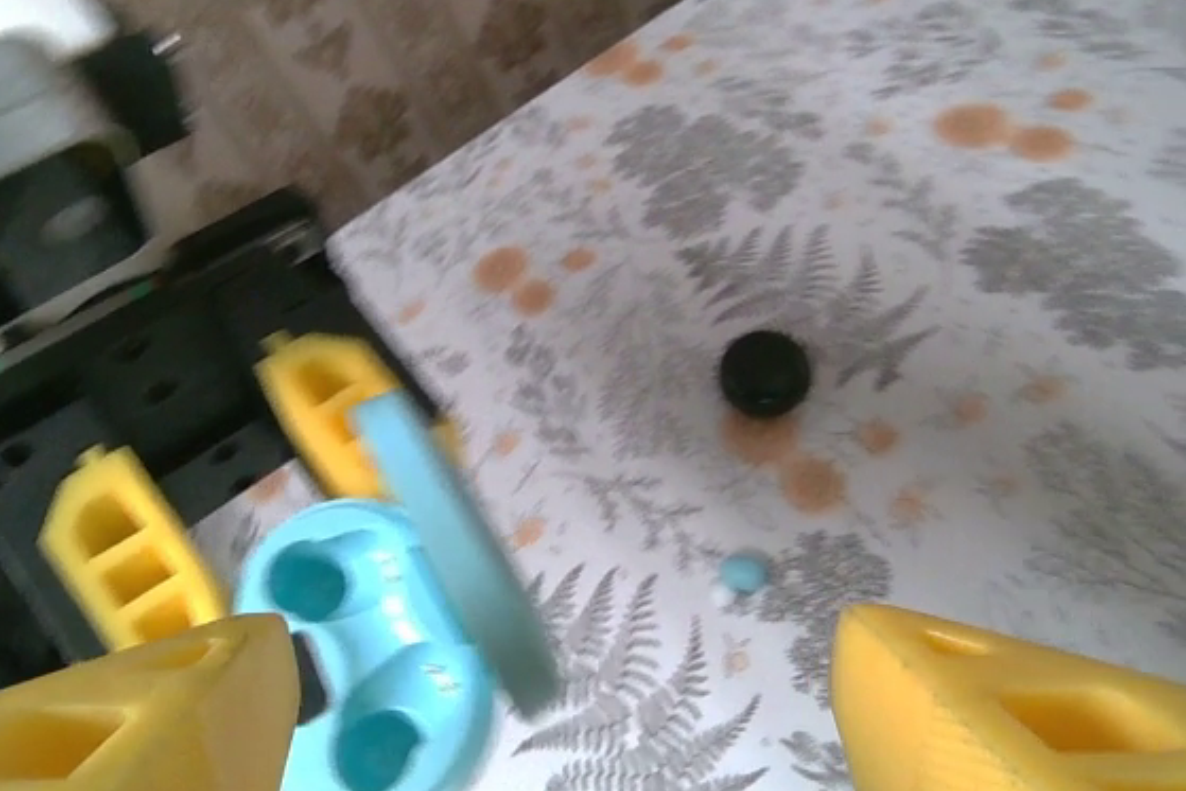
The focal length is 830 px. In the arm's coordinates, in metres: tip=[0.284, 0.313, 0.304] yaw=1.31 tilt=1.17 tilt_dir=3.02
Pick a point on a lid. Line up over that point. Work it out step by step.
Lid: pixel (497, 613)
Spot straight below the gripper: below the image
Offset right in the image: about -0.013 m
Offset up in the image: about 0.011 m
Image right, in the arm's axes = (cos(yaw), sin(yaw)) = (cos(1.31), sin(1.31)) = (0.258, 0.966)
Image up, in the arm's axes = (-sin(yaw), cos(yaw)) = (-0.966, 0.258)
Move = offset right * image right + offset up * image up = -0.013 * (0.258, 0.966) + 0.011 * (-0.966, 0.258) = (-0.014, -0.010) m
New position = tip + move = (0.284, 0.313) + (-0.014, -0.010) = (0.270, 0.303) m
Length of the move = sqrt((-0.014)^2 + (-0.010)^2) = 0.017 m
Lined up before moving (within 0.02 m)? 0.017 < 0.02, so yes
